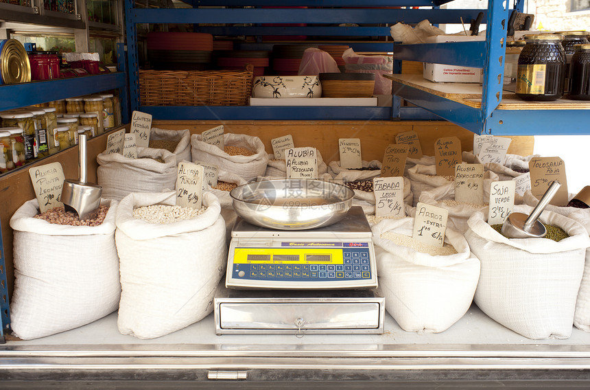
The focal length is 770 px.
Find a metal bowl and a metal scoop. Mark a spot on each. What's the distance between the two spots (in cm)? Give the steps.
Metal bowl: pixel (291, 202), depth ≈ 216.0 cm
Metal scoop: pixel (81, 189), depth ≈ 200.4 cm
Difference in the image plane ≈ 54.7 cm
Depth difference = 216.0 − 200.4 = 15.6 cm
Distance = √(difference in the image plane² + depth difference²) = √(54.7² + 15.6²) = 56.9 cm
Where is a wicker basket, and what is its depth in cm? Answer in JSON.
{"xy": [195, 87], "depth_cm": 309.4}
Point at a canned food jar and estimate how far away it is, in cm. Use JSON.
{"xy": [541, 68], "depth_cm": 182.2}
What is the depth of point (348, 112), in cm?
308.6
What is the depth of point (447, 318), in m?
1.947
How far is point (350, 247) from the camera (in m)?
1.941
